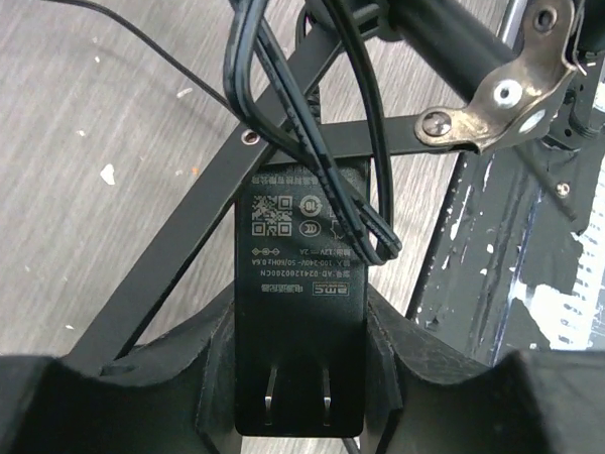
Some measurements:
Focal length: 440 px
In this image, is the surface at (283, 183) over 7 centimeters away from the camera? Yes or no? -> yes
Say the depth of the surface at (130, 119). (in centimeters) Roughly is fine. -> 25
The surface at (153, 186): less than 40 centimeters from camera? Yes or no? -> yes
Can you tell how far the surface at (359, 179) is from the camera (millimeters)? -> 107
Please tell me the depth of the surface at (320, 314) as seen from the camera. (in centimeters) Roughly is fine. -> 10
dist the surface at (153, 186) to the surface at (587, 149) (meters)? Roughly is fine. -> 0.31
